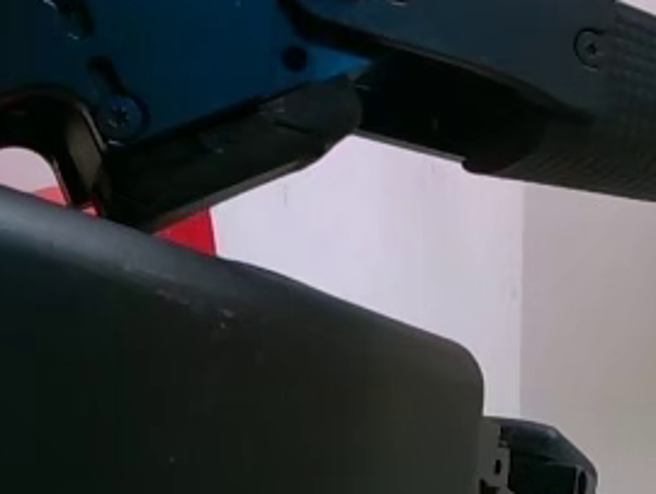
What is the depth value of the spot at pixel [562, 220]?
28.7 inches
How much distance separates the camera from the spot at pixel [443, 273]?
19.6 inches
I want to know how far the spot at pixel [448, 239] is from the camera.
20.0 inches
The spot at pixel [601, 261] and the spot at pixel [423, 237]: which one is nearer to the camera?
the spot at pixel [423, 237]
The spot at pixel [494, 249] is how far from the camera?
23.0 inches
